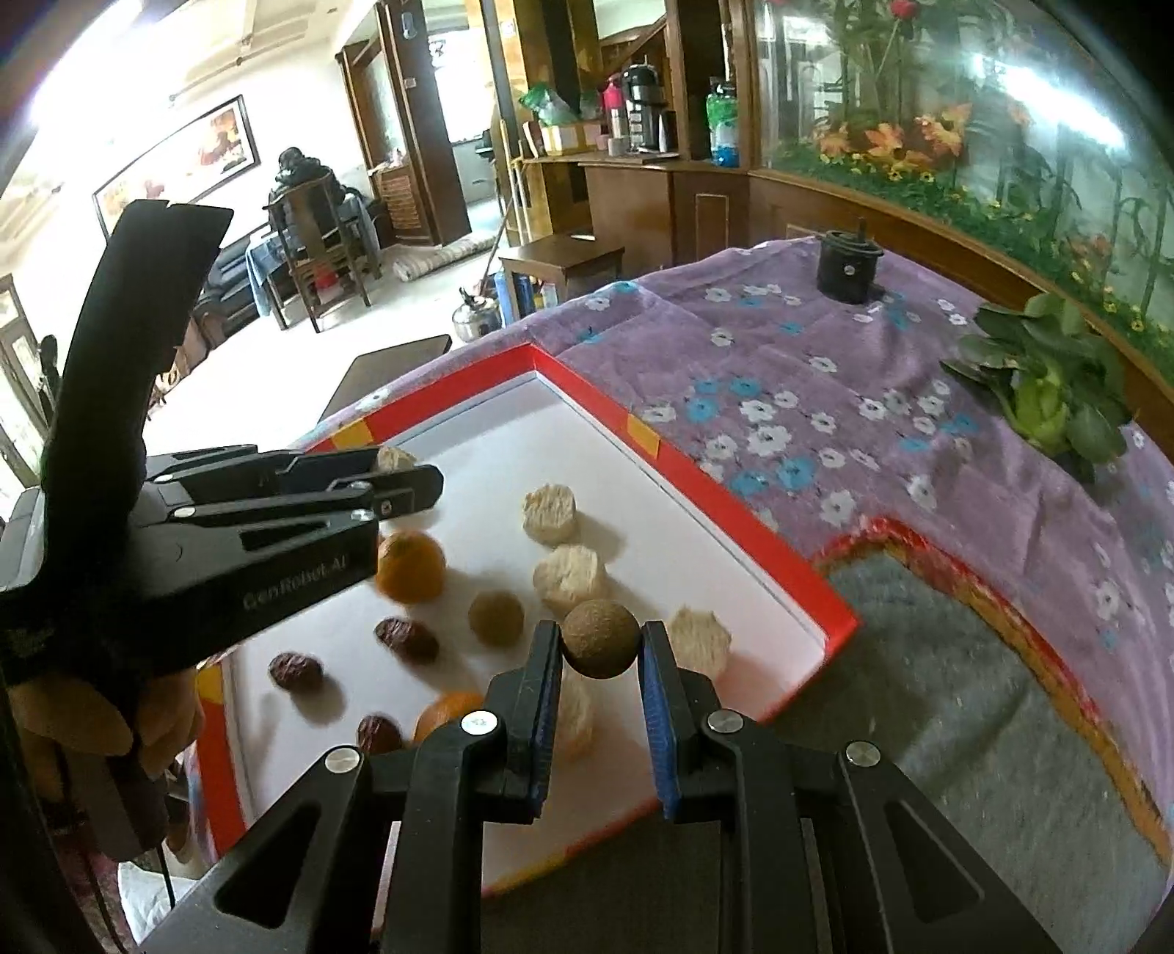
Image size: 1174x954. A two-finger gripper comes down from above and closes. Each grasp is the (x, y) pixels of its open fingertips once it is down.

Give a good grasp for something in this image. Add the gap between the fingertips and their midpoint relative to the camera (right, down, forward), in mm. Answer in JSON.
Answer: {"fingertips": [[555, 820], [598, 881]], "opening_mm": 26, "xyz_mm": [-5, 107, 119]}

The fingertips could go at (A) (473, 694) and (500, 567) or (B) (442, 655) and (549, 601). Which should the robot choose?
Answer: A

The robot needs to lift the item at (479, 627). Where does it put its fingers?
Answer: [[492, 682], [507, 579]]

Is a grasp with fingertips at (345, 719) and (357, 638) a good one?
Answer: No

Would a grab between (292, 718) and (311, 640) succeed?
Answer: Yes

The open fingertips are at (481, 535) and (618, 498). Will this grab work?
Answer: Yes

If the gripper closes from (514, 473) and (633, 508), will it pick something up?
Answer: No

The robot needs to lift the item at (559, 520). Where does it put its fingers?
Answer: [[500, 531], [599, 504]]

